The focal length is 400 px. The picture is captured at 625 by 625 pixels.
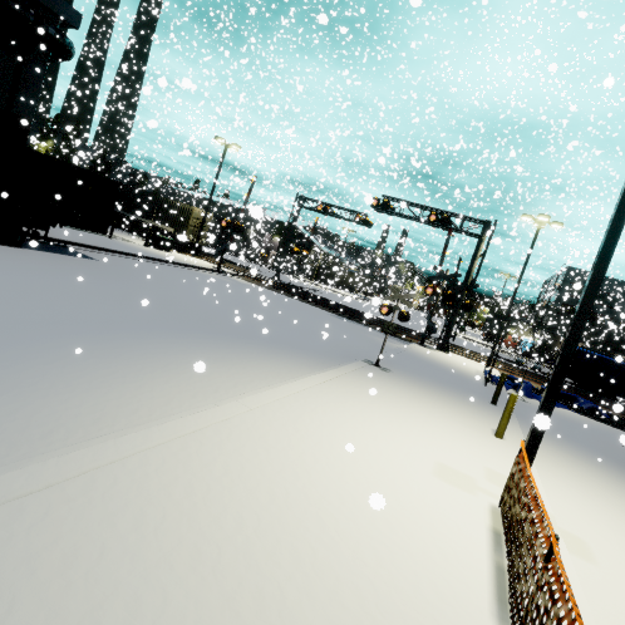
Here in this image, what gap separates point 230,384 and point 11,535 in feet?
17.5

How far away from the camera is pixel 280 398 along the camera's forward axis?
25.4ft

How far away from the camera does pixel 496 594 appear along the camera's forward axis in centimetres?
408

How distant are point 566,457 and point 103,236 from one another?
91.7ft

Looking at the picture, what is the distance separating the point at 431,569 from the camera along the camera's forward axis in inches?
164

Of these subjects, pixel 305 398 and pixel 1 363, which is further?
pixel 305 398

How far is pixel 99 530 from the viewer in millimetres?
3436

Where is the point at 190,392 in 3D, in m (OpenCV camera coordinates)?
(-2.17, 1.42, 7.46)

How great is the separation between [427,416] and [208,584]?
7.52 meters

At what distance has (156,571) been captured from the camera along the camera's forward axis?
320 cm

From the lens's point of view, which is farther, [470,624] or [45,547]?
[470,624]

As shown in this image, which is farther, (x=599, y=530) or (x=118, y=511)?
(x=599, y=530)

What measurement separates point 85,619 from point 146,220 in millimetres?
38548

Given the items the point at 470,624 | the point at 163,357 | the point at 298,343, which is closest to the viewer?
the point at 470,624

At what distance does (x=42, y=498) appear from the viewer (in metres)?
3.58

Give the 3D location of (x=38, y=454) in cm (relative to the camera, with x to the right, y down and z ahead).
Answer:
(-292, 152, 457)

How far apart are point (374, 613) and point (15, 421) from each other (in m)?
4.51

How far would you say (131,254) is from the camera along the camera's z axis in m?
23.2

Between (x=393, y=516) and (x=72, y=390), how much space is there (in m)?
4.86

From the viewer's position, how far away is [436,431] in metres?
8.81

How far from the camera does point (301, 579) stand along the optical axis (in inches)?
140

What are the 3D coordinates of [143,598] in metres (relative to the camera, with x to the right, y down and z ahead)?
(-1.17, 2.00, 2.96)

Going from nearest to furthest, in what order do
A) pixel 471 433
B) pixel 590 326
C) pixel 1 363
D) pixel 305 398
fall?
1. pixel 1 363
2. pixel 305 398
3. pixel 471 433
4. pixel 590 326
